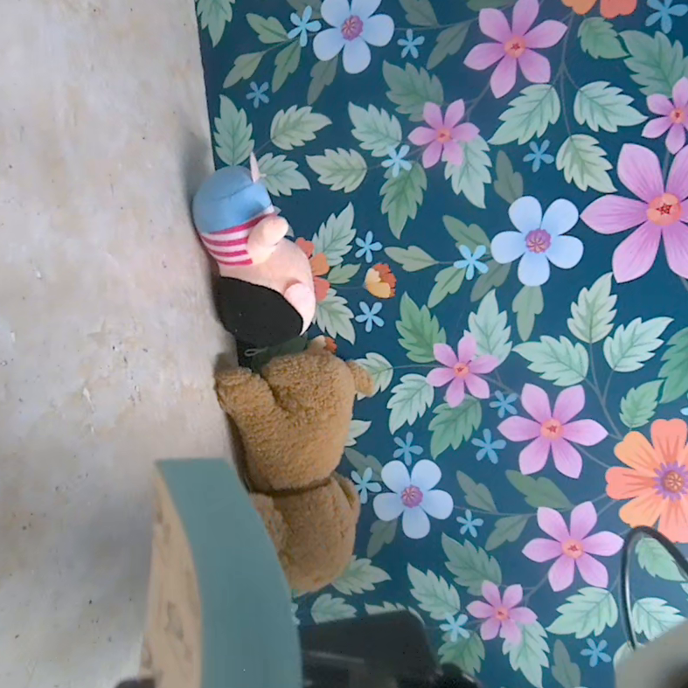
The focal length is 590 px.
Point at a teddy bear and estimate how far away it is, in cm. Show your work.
Location: (288, 406)
Opposite edges: (284, 355), (351, 558)
Size in pixels = sqrt((351 - 284)^2 + (558 - 355)^2) = 214 px
Real size ≈ 22.1 cm
Distance = focal length * real size / size in pixels = 590 * 22.1 / 214 = 60.9 cm
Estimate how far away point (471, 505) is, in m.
0.684
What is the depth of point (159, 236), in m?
0.507
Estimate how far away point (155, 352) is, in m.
0.474
